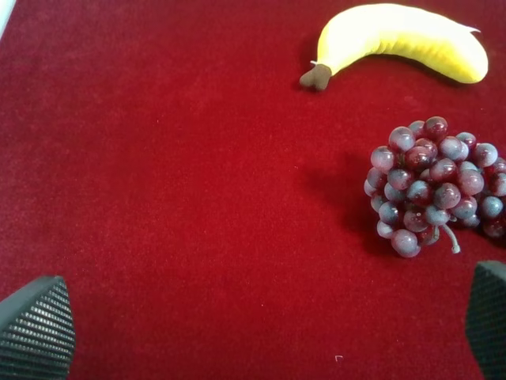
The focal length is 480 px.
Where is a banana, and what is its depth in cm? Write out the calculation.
Pixel: (403, 37)
Opposite edges: (317, 48), (478, 41)
Span in the image = √((478 - 317)² + (48 - 41)²) = 161 px
True span ≈ 15.5 cm
Distance = focal length · true span / span in the image = 480 · 15.5 / 161 = 46.2 cm
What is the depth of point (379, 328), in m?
0.36
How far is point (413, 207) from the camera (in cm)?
36.4
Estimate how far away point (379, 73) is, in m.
0.50
